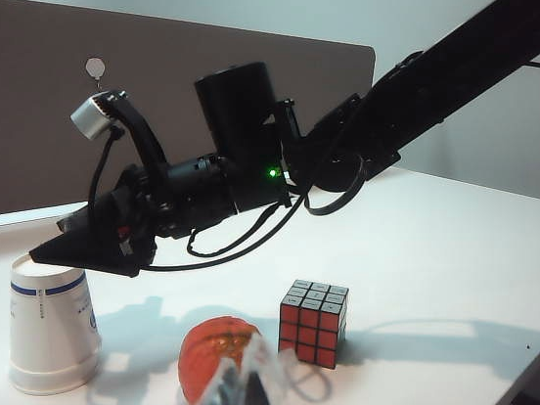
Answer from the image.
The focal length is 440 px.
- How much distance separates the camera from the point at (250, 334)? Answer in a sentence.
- The point at (250, 334) is at a depth of 14.1 inches.
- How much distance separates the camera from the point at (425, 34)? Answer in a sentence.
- The point at (425, 34) is at a depth of 51.4 inches.
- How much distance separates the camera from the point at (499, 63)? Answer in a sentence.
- The point at (499, 63) is at a depth of 12.0 inches.
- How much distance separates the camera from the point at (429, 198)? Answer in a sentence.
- The point at (429, 198) is at a depth of 40.7 inches.
